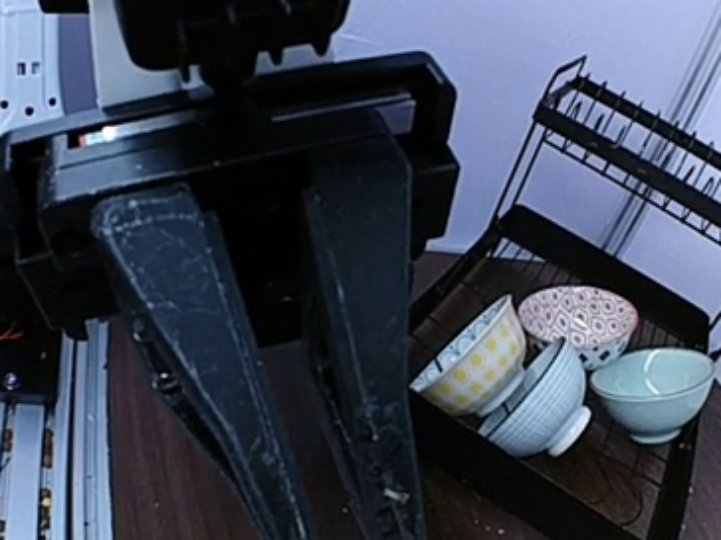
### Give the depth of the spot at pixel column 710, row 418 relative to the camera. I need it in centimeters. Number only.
69.3

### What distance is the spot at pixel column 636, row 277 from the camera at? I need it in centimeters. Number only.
76.3

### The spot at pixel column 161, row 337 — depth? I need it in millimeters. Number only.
109

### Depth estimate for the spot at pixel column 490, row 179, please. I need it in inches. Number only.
32.8

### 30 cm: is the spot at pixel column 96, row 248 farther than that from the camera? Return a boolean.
false

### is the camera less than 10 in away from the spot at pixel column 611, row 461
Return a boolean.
false

